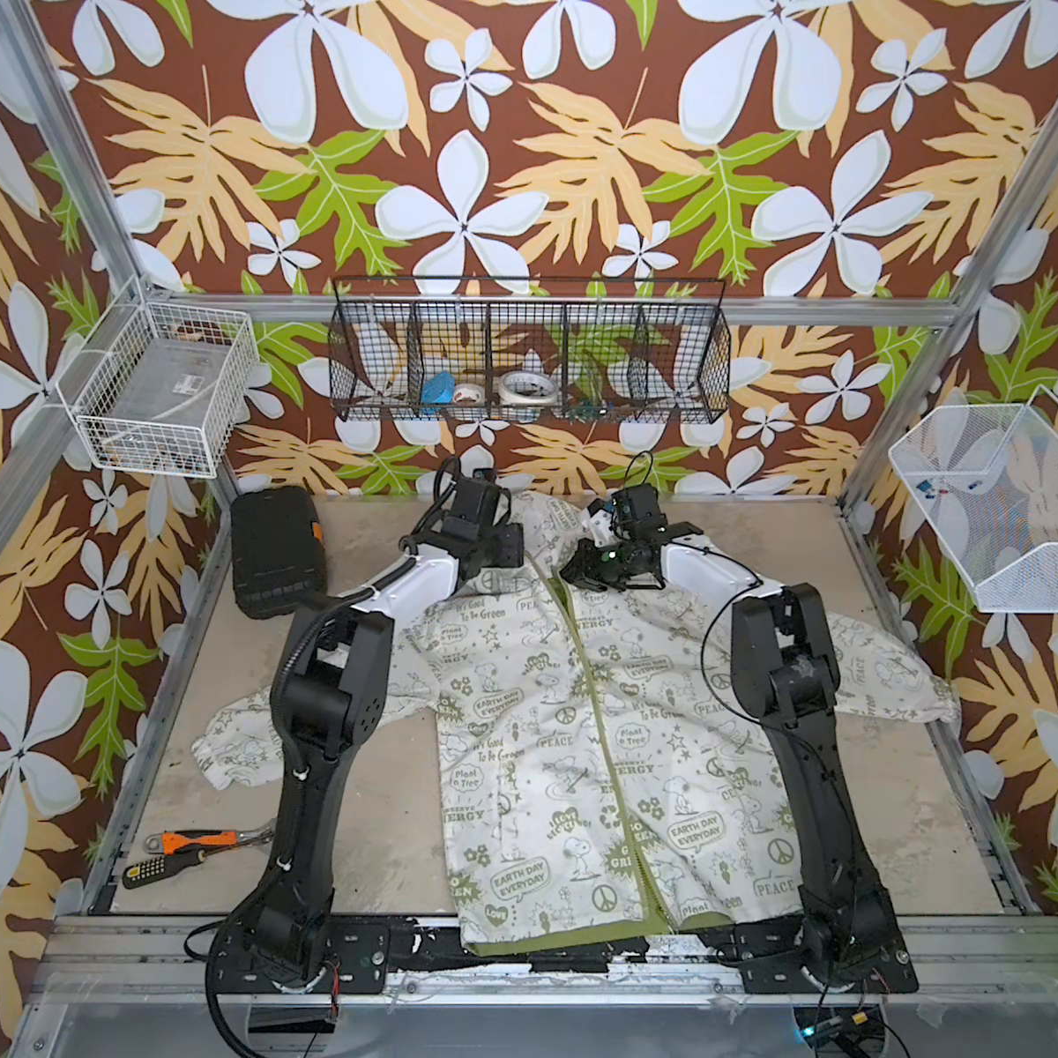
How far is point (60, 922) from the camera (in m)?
0.786
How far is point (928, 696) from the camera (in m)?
0.969
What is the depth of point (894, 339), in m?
1.014
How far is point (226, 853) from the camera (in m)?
0.826
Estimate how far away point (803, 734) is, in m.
0.659
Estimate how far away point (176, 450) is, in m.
0.799
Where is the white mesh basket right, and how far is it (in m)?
(1001, 483), 0.892 m
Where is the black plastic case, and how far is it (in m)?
(276, 533), 1.106 m
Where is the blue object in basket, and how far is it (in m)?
(438, 389), 0.952 m
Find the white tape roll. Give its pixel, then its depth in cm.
(517, 387), 100.3 cm
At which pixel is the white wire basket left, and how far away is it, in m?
(160, 384), 0.873 m
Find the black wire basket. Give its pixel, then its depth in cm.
(540, 350), 100.3 cm
